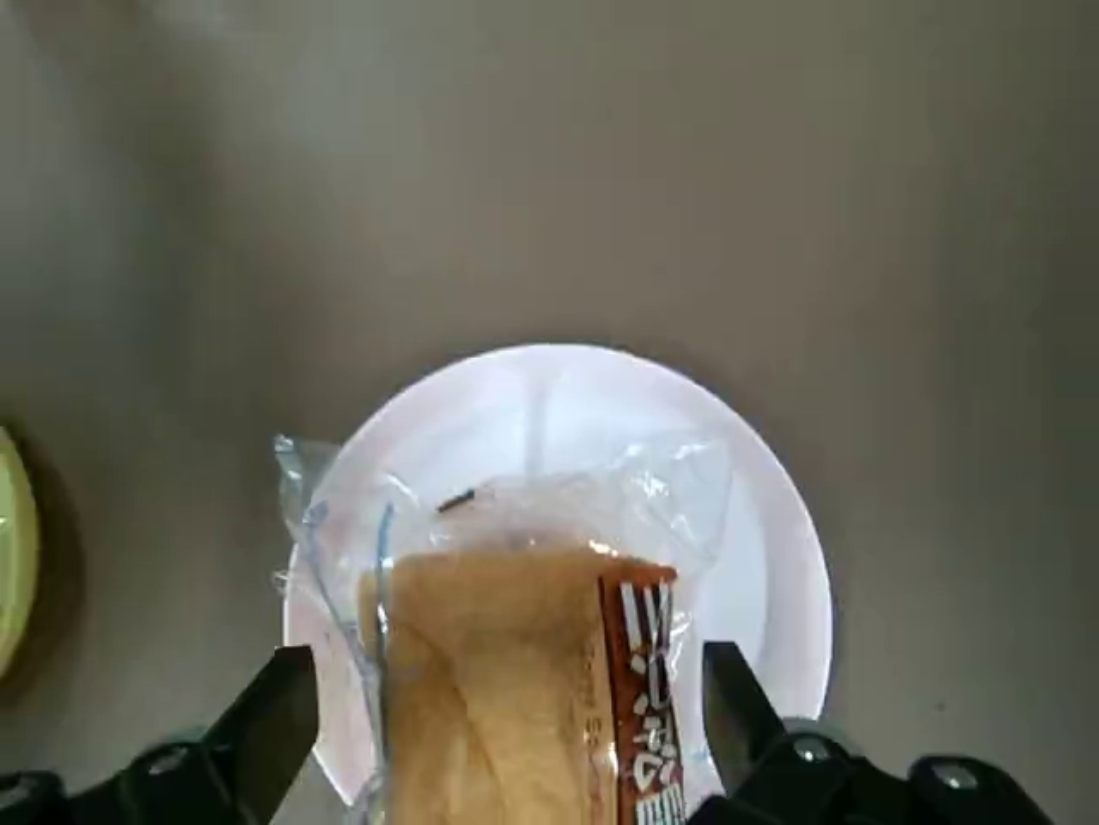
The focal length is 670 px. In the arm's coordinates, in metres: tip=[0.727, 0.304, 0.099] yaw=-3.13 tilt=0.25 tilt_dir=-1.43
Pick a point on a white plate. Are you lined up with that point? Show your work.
White plate: pixel (756, 533)
Going straight down, the gripper lands at: (515, 648)
Error right in the picture: about 0.077 m
Error up in the picture: about 0.022 m
Picture right, in the arm's axes = (cos(yaw), sin(yaw)) = (cos(-3.13), sin(-3.13)) = (-1.000, -0.012)
Picture up, in the arm's axes = (-sin(yaw), cos(yaw)) = (0.012, -1.000)
Move = error right * picture right + error up * picture up = 0.077 * (-1.000, -0.012) + 0.022 * (0.012, -1.000) = (-0.077, -0.023) m
New position = tip + move = (0.727, 0.304) + (-0.077, -0.023) = (0.650, 0.281) m
Length of the move = sqrt((-0.077)^2 + (-0.023)^2) = 0.080 m
Lined up (within 0.02 m)? 0.080 >= 0.02, so no
